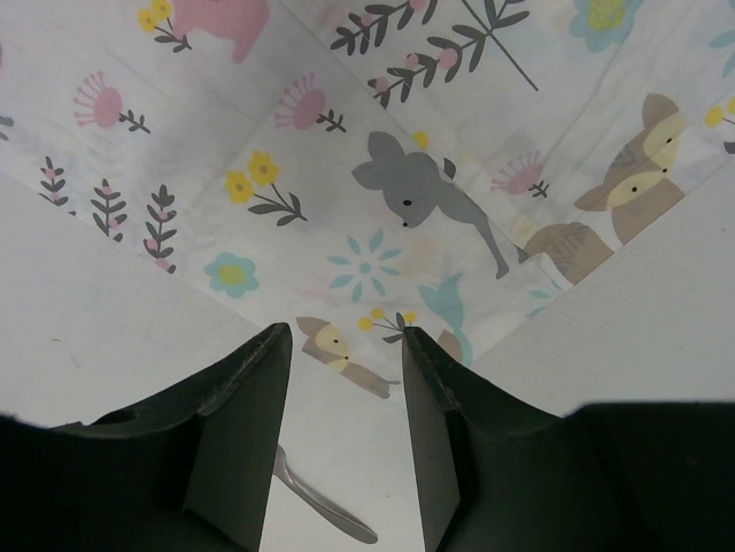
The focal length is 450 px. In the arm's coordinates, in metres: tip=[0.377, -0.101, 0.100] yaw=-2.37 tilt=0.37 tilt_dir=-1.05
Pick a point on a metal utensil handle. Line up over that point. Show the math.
Metal utensil handle: at (327, 510)
Where the gripper would land: (337, 238)
Offset right in the image ≈ -0.014 m
Offset up in the image ≈ -0.233 m
Image right, in the arm's axes = (cos(yaw), sin(yaw)) = (cos(-2.37), sin(-2.37)) = (-0.717, -0.697)
Image up, in the arm's axes = (-sin(yaw), cos(yaw)) = (0.697, -0.717)
Move = offset right * image right + offset up * image up = -0.014 * (-0.717, -0.697) + (-0.233) * (0.697, -0.717) = (-0.152, 0.177) m
Target = tip + move = (0.377, -0.101) + (-0.152, 0.177) = (0.225, 0.076) m
Distance to move = sqrt((-0.152)^2 + 0.177^2) = 0.233 m
Already lined up (within 0.02 m)? 0.233 >= 0.02, so no
